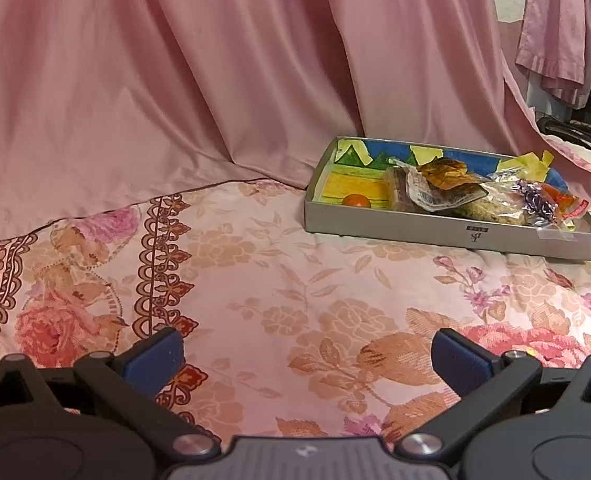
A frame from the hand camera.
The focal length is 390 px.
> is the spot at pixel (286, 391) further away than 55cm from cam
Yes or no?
No.
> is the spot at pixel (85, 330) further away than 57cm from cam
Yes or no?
No.
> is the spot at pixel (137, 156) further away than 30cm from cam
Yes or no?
Yes.
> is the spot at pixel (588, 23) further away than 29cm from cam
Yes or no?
Yes.
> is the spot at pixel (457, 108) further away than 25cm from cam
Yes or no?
Yes.
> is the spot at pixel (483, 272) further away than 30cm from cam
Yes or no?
Yes.
